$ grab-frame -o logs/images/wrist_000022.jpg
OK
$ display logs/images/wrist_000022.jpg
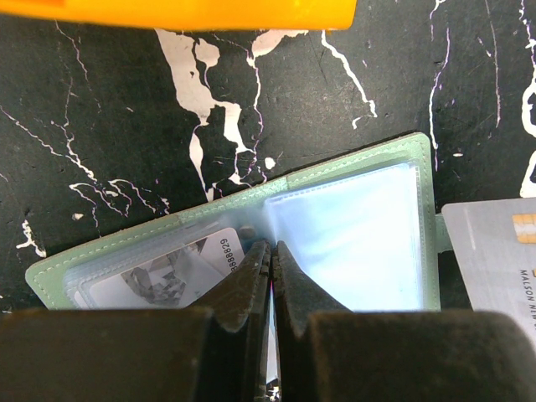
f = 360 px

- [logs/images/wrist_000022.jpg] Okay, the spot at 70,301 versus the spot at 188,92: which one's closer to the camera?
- The spot at 188,92.
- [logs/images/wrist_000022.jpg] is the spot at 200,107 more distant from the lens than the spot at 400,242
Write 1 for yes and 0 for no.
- 0
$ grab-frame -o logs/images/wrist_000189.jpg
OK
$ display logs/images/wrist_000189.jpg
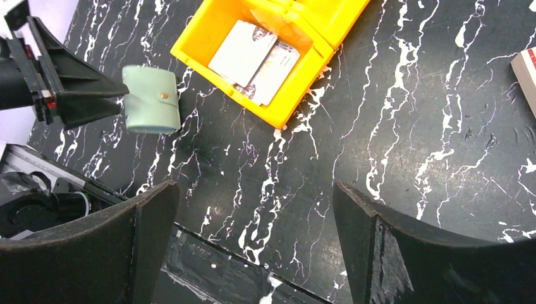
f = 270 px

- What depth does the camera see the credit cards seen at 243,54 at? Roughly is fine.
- Looks like 40 centimetres.
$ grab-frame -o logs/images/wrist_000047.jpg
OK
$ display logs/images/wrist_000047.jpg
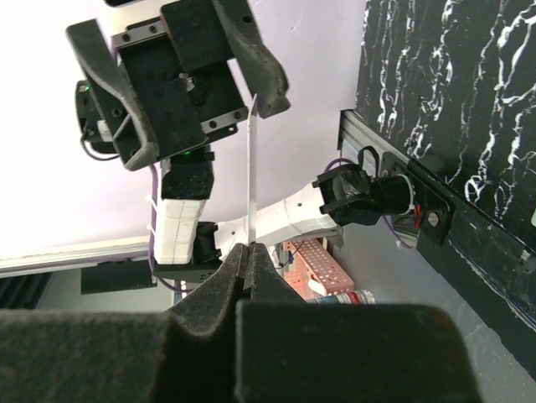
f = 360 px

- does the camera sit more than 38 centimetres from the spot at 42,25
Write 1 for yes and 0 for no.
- 1
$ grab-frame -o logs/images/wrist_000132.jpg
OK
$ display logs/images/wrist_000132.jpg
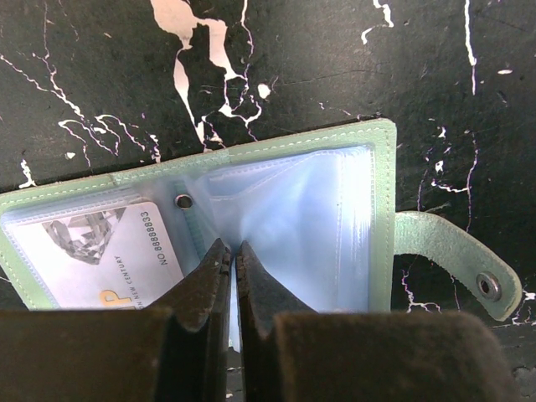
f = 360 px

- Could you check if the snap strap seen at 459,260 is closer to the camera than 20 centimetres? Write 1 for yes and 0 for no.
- 1
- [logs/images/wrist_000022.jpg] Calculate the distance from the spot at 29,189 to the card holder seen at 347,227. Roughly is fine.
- I'd say 12 centimetres.
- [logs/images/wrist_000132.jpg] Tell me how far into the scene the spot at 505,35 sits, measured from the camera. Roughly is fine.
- It's roughly 12 centimetres from the lens.
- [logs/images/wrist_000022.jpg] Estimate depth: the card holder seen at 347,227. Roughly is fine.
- The depth is 15 centimetres.
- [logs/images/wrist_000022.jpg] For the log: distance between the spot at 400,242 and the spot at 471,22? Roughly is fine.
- Just about 9 centimetres.
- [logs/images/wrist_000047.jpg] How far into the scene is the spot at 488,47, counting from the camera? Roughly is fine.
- Its depth is about 40 centimetres.
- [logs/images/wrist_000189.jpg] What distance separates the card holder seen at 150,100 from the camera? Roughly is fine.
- 39 centimetres from the camera.
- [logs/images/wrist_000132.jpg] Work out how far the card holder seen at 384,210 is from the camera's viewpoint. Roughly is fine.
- Maybe 14 centimetres.
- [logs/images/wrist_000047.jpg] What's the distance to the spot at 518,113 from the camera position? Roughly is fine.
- Maybe 37 centimetres.
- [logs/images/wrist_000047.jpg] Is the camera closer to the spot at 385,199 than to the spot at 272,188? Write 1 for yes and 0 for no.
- 1
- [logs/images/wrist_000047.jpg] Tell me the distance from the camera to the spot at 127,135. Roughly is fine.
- About 24 centimetres from the camera.
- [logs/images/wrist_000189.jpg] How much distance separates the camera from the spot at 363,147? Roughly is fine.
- Maybe 33 centimetres.
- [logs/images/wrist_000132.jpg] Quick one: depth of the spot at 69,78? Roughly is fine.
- That's 11 centimetres.
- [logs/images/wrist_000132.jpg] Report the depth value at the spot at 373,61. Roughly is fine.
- 12 centimetres from the camera.
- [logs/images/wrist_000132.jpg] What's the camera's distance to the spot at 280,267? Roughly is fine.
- Depth: 15 centimetres.
